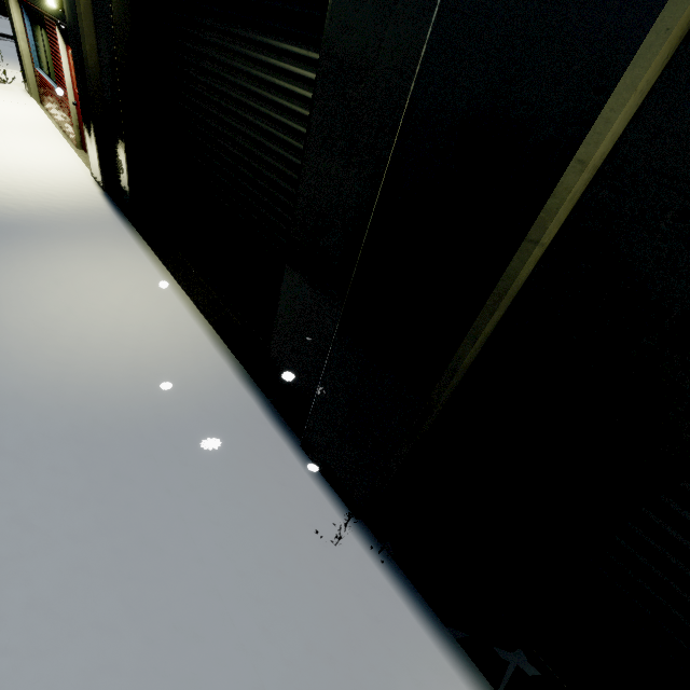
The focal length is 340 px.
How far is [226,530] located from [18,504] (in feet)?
5.01

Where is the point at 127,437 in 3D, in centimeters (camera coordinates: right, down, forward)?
(-201, 85, 319)

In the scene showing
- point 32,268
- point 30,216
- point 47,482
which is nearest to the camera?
point 47,482

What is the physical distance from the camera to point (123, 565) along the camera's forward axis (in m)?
2.45

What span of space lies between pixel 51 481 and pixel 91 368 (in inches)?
51.3

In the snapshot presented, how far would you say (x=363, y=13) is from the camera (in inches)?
82.7

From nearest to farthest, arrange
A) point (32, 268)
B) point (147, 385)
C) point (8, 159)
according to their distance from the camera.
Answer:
1. point (147, 385)
2. point (32, 268)
3. point (8, 159)

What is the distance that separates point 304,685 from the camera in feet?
7.27

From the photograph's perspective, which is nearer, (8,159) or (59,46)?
(8,159)

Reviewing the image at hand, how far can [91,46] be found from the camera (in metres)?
5.77

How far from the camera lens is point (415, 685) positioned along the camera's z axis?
2.37 metres

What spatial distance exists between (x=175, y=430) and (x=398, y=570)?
240 centimetres

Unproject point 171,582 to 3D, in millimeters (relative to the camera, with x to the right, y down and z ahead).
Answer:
(-1229, 1689, 2451)

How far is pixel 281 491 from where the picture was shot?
3170 millimetres

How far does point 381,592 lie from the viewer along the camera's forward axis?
2748mm

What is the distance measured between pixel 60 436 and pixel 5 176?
6.53m

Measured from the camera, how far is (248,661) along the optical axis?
7.32 feet

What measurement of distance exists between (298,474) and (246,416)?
2.83 feet

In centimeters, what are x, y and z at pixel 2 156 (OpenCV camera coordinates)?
(-704, -387, 710)

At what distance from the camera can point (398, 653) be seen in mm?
2467

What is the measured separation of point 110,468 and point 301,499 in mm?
1653

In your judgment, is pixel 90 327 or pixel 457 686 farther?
pixel 90 327

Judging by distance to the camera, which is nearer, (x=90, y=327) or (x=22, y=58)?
(x=90, y=327)
